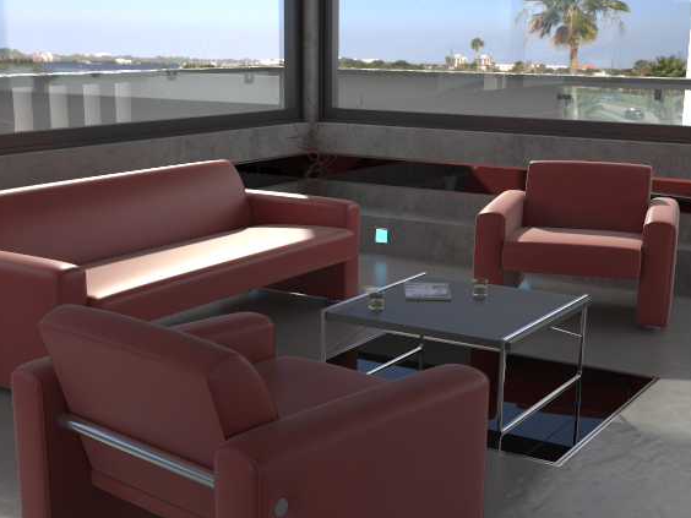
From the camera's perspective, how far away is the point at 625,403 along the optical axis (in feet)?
17.0

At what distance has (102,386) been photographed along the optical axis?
3212 mm

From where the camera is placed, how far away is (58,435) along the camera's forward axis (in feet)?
11.2

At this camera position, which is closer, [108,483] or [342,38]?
[108,483]

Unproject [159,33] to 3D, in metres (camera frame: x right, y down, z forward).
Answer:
(-1.31, -1.59, 7.84)

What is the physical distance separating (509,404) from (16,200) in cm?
274

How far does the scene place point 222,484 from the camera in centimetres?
280

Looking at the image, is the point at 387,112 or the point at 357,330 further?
the point at 387,112

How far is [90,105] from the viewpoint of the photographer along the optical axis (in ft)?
24.1

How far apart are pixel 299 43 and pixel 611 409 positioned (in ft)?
16.7

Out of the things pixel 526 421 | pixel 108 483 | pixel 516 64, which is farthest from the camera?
pixel 516 64

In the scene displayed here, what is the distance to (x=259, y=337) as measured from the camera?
4.04 meters

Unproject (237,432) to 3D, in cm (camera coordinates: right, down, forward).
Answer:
(-29, 47, 289)

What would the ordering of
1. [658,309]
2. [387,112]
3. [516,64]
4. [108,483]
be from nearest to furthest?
[108,483] → [658,309] → [516,64] → [387,112]

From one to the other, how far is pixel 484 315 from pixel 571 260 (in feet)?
4.85

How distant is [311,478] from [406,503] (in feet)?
1.48

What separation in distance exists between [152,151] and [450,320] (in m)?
3.39

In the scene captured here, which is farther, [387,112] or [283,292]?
[387,112]

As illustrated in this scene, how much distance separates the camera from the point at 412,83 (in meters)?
8.95

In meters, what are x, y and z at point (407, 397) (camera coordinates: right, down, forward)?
(0.18, 0.41, 3.17)

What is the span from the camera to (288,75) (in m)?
9.21

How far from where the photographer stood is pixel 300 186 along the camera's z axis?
928 centimetres

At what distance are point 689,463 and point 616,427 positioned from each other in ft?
1.51
